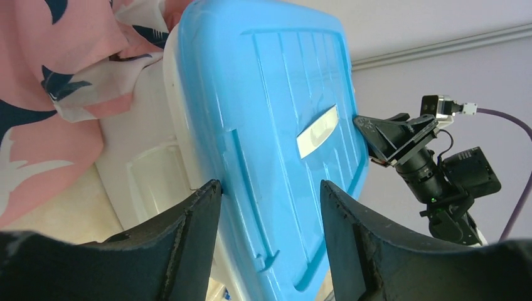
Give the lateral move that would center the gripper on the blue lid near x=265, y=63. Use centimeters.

0.4cm to the left, roughly.

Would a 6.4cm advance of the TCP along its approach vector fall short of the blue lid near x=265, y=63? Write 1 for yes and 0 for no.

1

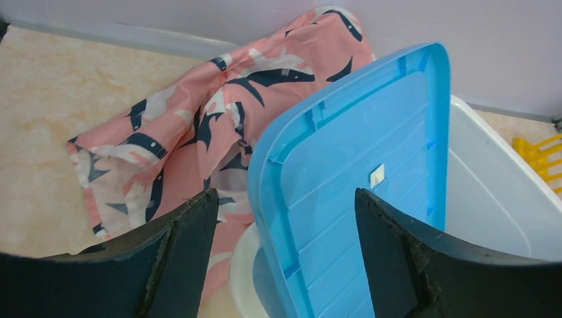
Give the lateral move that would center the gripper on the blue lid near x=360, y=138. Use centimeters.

5.7cm to the right, roughly.

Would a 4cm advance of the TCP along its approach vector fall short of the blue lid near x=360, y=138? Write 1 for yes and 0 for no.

1

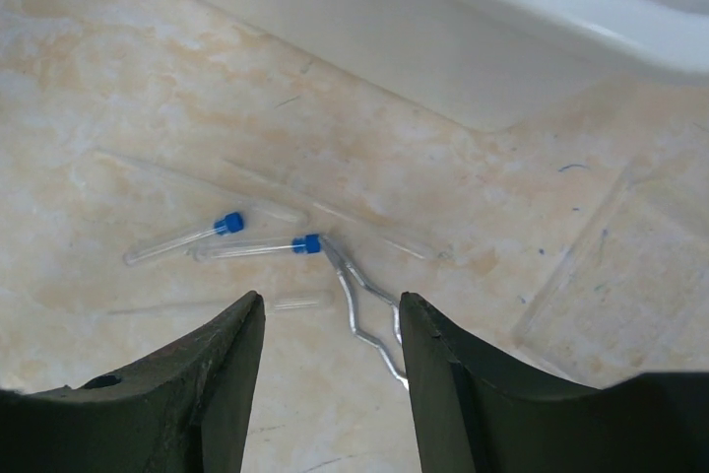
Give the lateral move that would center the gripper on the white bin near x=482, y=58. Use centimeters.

5.9cm to the right, roughly.

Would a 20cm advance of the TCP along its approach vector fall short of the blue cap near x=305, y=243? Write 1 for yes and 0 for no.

0

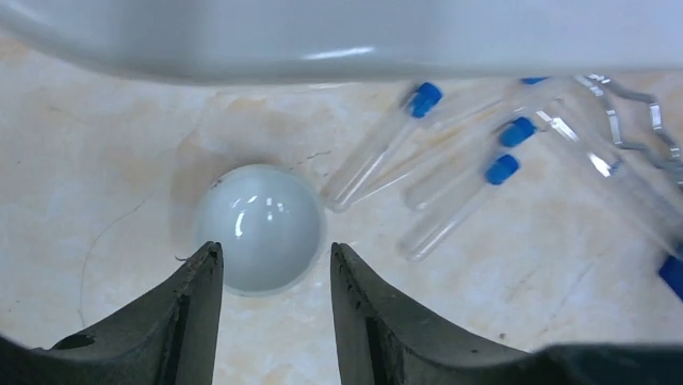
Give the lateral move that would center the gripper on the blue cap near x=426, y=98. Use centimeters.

7.8cm to the right, roughly.

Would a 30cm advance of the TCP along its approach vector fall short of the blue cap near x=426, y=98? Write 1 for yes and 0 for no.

0

